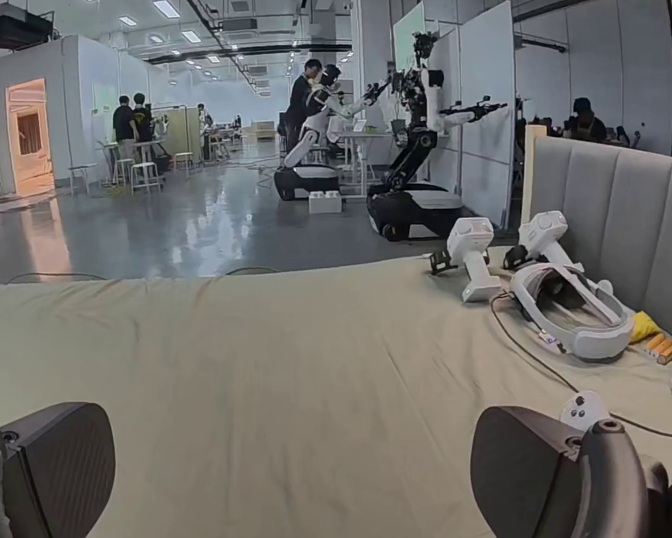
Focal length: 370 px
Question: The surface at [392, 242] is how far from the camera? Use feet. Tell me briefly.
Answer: Looks like 8.9 ft.

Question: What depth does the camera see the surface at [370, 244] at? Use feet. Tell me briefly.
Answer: Somewhere near 8.8 ft.

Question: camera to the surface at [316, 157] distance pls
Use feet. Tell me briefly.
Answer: I'd estimate 13.6 ft.

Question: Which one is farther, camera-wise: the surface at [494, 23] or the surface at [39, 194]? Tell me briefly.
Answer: It would be the surface at [39, 194].

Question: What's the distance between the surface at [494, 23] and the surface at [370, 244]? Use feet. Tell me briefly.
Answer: Somewhere around 6.5 ft.

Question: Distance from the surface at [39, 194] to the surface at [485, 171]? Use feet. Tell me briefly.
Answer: They're about 23.1 ft apart.

